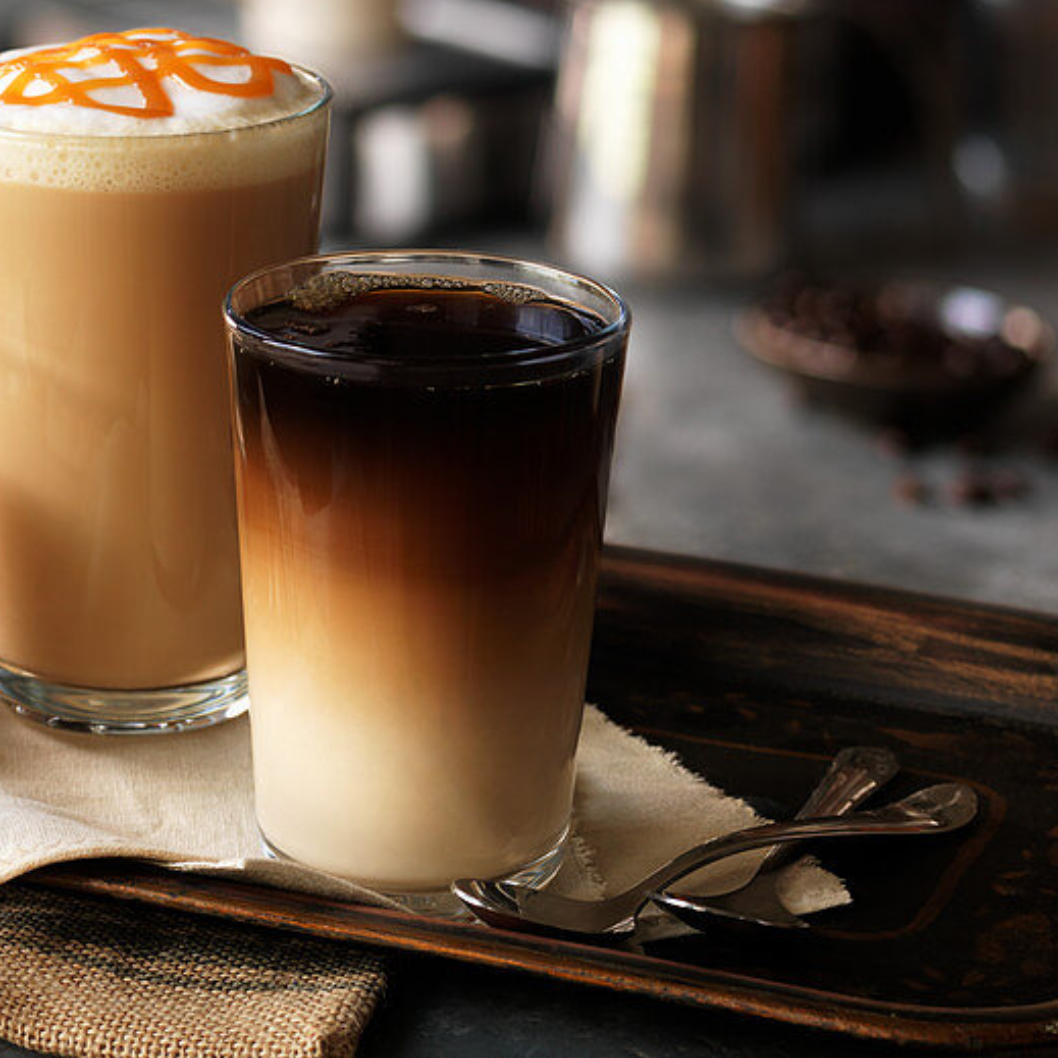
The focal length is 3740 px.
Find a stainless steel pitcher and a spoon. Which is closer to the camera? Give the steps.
Stainless steel pitcher: pixel (675, 111), depth ≈ 119.7 cm
Spoon: pixel (632, 900), depth ≈ 72.4 cm
Comparison: 72.4 < 119.7
Answer: spoon
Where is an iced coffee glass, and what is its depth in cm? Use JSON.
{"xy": [109, 351], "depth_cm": 79.0}
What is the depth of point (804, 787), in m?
0.79
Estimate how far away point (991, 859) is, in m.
0.76
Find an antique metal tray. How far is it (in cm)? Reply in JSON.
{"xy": [755, 706], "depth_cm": 82.7}
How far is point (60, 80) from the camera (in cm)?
78.0
